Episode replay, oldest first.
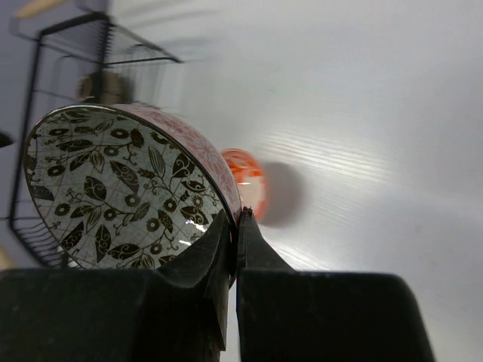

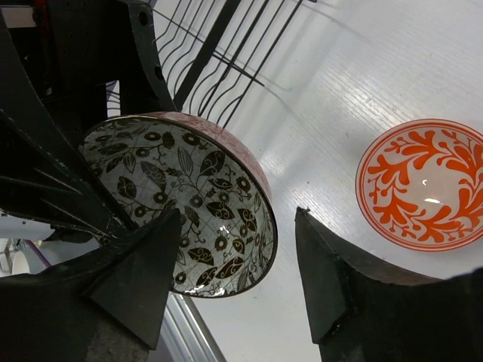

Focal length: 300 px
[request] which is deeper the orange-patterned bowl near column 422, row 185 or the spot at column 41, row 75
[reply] The orange-patterned bowl near column 422, row 185 is the farther one.
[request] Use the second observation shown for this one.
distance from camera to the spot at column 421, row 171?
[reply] It's roughly 29.3 centimetres from the lens.
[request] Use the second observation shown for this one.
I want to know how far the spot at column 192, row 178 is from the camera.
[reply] The depth is 19.3 centimetres.
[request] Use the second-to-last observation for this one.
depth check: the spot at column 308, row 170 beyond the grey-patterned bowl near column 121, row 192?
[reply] yep
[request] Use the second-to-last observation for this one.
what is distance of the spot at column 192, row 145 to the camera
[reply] 12.6 centimetres.
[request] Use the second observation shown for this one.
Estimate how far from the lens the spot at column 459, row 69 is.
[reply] Its depth is about 29.1 centimetres.
